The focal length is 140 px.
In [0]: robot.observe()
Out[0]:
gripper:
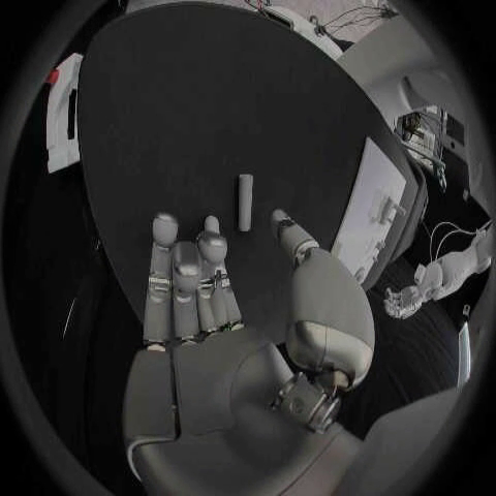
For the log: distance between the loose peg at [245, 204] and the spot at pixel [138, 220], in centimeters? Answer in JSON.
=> {"estimate_cm": 11.1}
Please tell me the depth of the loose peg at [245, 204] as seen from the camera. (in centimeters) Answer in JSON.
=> {"estimate_cm": 13.3}
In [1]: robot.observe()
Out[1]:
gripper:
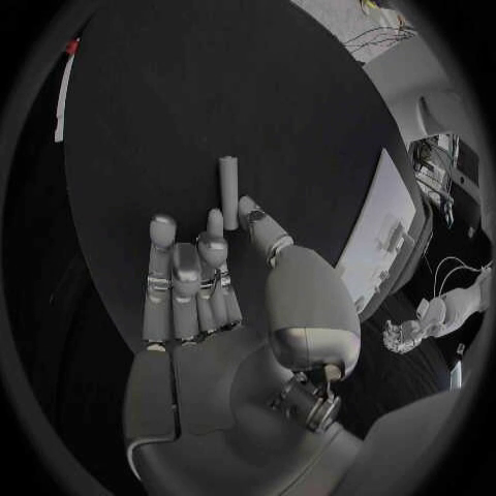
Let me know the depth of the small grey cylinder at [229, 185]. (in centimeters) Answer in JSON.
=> {"estimate_cm": 9.9}
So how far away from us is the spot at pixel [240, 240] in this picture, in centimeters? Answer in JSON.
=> {"estimate_cm": 14.0}
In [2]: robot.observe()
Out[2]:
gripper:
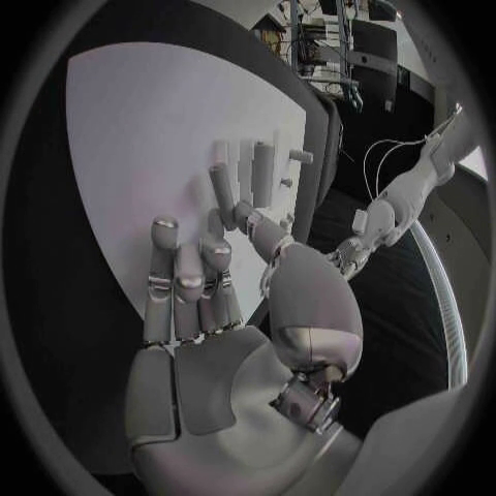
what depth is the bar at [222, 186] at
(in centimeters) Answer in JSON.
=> {"estimate_cm": 10.5}
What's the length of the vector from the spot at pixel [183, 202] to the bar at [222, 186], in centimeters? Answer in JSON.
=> {"estimate_cm": 3.4}
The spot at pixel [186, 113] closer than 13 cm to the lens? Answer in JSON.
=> {"estimate": true}
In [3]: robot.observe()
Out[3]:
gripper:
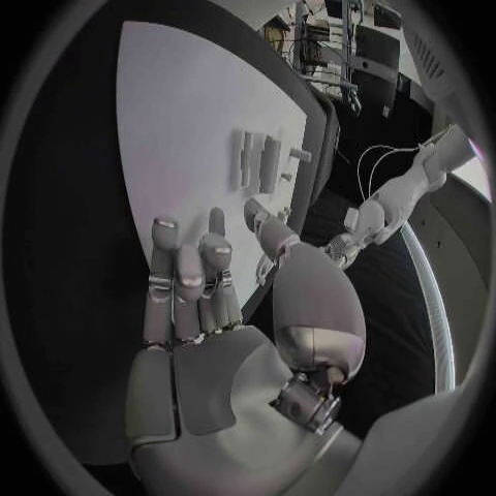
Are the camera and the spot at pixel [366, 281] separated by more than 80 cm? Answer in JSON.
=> {"estimate": true}
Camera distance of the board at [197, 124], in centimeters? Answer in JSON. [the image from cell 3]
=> {"estimate_cm": 9.0}
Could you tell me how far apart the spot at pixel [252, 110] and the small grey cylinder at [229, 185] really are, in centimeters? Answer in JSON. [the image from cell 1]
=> {"estimate_cm": 5.4}
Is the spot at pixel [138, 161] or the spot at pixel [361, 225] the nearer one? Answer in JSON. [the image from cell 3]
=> {"estimate": "spot at pixel [138, 161]"}
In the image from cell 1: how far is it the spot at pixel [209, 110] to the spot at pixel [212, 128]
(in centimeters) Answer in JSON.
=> {"estimate_cm": 1.1}
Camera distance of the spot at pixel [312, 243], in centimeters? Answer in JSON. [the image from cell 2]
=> {"estimate_cm": 126.9}
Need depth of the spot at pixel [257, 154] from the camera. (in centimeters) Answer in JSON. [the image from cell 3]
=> {"estimate_cm": 16.4}
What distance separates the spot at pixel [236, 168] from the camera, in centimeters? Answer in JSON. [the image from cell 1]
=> {"estimate_cm": 9.8}
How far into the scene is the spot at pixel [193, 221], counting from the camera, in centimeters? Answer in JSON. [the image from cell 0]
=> {"estimate_cm": 13.8}
